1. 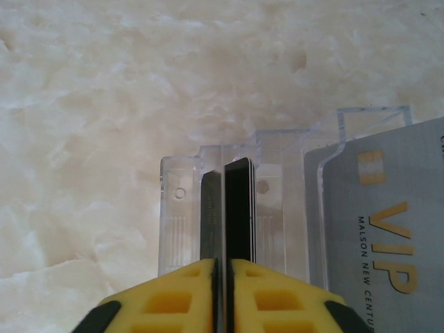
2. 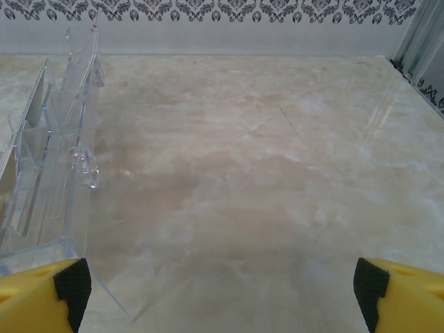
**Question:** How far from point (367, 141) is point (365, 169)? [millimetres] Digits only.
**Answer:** 42

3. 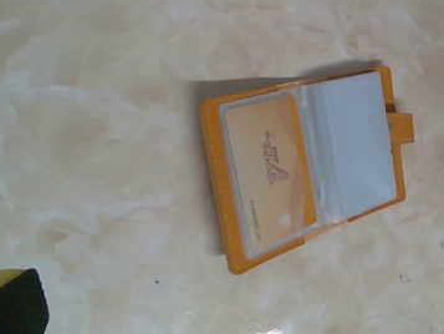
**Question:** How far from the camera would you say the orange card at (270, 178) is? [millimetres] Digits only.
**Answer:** 303

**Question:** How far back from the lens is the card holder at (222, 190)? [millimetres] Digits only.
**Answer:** 286

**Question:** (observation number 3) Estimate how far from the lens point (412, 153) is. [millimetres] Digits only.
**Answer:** 372

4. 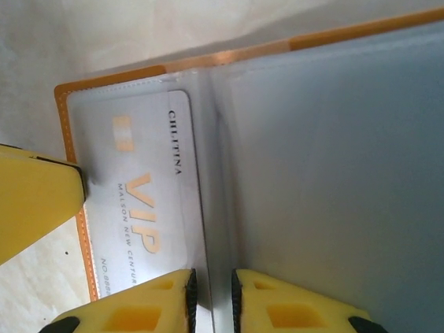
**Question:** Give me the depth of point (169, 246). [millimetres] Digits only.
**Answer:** 96

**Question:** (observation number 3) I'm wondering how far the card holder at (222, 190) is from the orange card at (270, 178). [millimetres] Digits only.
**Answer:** 35

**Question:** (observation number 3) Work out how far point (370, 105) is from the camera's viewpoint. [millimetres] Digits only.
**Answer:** 331

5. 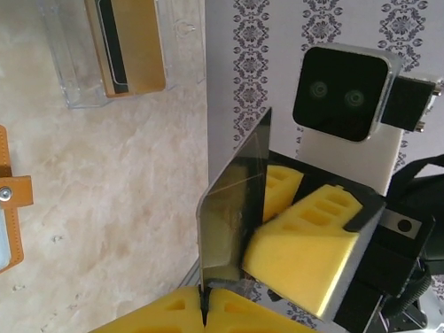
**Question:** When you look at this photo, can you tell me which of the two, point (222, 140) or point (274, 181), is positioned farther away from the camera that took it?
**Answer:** point (222, 140)

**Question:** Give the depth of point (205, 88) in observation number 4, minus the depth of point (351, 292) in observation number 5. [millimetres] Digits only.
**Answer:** -92

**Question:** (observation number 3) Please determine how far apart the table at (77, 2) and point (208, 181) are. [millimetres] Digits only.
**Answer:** 123

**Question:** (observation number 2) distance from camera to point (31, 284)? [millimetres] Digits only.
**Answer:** 72

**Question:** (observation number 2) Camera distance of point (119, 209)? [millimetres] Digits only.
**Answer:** 214

